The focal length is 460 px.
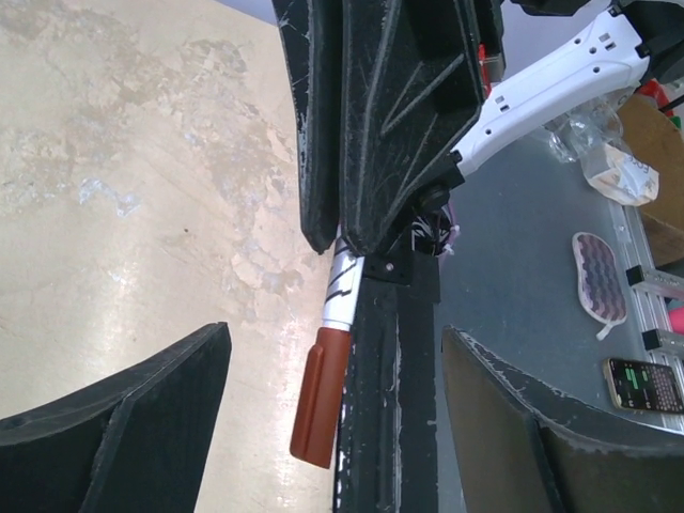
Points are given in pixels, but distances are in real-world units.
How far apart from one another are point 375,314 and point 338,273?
1.293 ft

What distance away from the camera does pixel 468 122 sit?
17.0 cm

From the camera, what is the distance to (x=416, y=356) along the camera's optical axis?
528 millimetres

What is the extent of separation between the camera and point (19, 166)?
44.7 centimetres

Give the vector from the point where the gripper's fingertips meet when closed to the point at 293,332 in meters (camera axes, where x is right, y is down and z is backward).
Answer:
(-0.048, 0.055, -0.340)

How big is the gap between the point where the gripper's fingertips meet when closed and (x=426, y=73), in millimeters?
97

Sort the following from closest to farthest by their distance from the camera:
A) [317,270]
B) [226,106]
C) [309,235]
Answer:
1. [309,235]
2. [317,270]
3. [226,106]

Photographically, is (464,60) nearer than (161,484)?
No

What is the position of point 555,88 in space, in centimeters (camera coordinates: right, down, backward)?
(20.4, -16.1, -43.1)

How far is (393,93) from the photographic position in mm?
151

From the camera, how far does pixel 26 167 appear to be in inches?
17.65

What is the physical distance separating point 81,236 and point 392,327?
0.336m

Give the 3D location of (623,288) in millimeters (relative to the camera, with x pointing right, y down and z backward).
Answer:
(464, 52, -735)

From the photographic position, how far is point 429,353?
0.537 meters

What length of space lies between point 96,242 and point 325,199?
380 mm

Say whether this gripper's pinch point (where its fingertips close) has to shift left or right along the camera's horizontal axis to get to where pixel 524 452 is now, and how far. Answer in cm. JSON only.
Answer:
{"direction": "right", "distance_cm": 3.4}

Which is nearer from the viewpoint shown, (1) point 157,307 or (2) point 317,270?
(1) point 157,307

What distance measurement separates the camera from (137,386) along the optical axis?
93mm

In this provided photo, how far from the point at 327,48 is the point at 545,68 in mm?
379

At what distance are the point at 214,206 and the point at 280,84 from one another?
8.77 inches

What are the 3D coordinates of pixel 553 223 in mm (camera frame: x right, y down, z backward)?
(346, -53, -740)

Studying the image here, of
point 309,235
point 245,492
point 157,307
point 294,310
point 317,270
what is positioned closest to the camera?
point 309,235

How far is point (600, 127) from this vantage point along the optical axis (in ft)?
2.639

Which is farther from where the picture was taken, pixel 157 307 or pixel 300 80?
pixel 157 307

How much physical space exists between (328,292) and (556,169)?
2.590 feet

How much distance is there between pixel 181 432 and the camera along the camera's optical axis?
109 millimetres

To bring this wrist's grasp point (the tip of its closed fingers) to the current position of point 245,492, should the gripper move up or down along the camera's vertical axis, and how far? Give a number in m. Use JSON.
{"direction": "down", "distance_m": 0.183}
